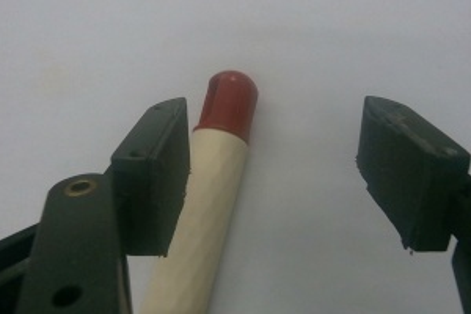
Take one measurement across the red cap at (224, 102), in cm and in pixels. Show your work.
True size ≈ 2.1 cm
Edges: (205, 98), (254, 109)
Size in pixels = sqrt((254 - 205)^2 + (109 - 98)^2) = 50 px
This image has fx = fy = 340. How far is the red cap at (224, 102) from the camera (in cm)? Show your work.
Distance from the camera = focal length * true size / size in pixels = 340 * 2.1 / 50 = 14.3 cm
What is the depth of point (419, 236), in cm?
7.5
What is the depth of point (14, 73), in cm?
18.3
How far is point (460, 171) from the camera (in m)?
0.07
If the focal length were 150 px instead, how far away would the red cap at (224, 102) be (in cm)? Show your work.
Distance from the camera = focal length * true size / size in pixels = 150 * 2.1 / 50 = 6.3 cm
